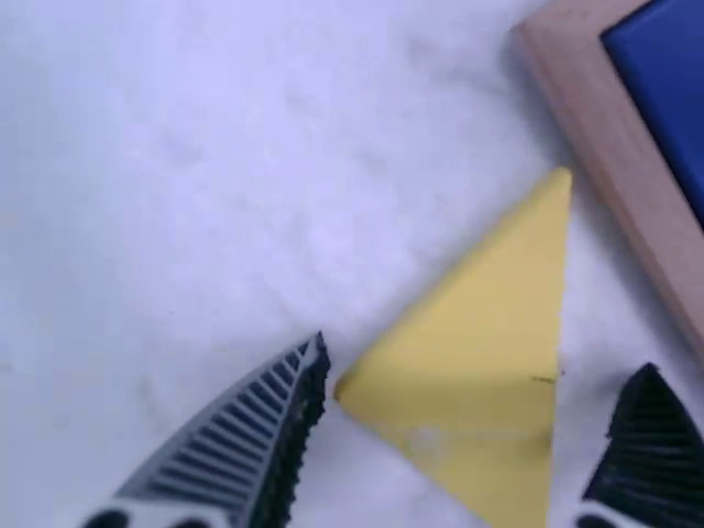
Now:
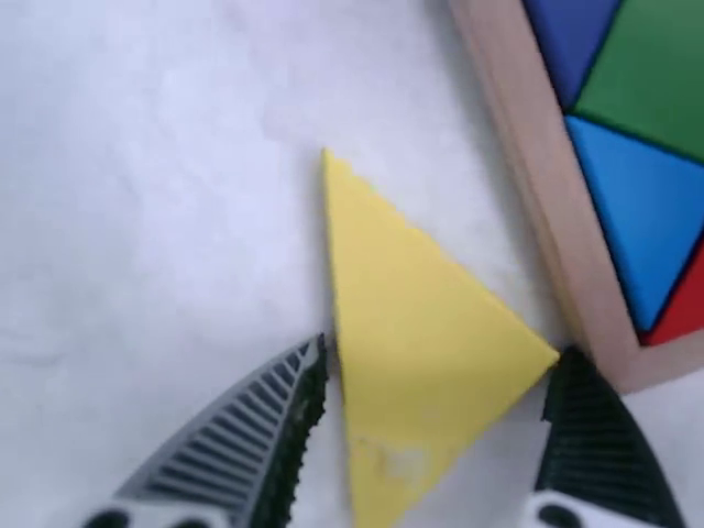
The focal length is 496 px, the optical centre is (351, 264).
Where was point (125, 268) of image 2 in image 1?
hidden
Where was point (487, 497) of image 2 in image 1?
out of view
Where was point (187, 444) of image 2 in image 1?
on the gripper
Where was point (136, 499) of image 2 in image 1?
on the gripper
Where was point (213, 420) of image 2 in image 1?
on the gripper
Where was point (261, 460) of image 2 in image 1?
on the gripper
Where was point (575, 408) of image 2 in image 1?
on the gripper
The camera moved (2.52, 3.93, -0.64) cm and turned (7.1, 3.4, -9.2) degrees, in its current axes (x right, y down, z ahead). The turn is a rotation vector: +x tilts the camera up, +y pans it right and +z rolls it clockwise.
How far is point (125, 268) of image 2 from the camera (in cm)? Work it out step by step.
Same point in image 1: hidden, so can't triangulate
Depth by eye: about 12.3 cm
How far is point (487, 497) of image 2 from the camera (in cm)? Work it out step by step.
Same point in image 1: out of view, so can't triangulate
Depth by eye: about 12.8 cm
